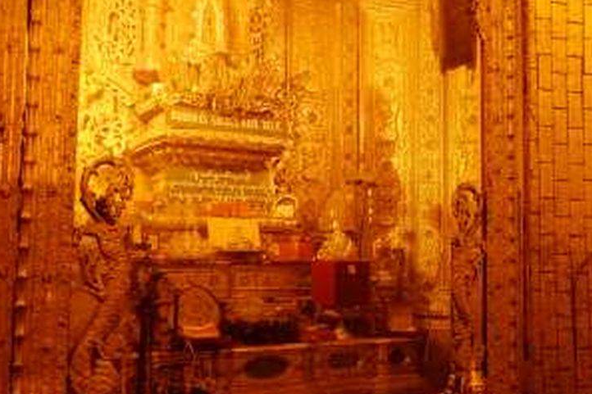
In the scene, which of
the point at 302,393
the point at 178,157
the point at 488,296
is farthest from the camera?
the point at 178,157

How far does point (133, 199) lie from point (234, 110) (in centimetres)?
137

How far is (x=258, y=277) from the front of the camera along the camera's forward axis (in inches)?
288

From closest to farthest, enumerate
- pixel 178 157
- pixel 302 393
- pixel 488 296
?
pixel 488 296 < pixel 302 393 < pixel 178 157

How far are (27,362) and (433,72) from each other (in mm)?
6282

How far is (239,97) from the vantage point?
8.36 meters

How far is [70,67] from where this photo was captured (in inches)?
139

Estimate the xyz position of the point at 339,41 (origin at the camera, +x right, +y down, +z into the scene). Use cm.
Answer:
(50, -182, 917)

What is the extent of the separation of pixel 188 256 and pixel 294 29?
3.21 metres

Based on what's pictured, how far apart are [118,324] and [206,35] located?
5.38 meters

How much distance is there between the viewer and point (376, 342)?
6.86m

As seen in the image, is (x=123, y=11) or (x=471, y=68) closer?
(x=471, y=68)

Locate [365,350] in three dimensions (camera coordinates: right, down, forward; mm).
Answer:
(603, 1335, 6812)

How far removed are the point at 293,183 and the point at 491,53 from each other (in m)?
4.33

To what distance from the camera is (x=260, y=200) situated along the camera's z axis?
333 inches

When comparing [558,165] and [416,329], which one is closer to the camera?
[558,165]

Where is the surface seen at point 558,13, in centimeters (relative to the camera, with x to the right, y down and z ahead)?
(162, -114, 483)

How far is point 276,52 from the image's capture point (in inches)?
354

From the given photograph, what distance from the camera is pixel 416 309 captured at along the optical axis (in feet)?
26.7

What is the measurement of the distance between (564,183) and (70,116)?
9.60 feet

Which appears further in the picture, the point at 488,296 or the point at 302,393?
the point at 302,393

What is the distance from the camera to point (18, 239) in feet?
11.0

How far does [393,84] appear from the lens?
9.13 meters
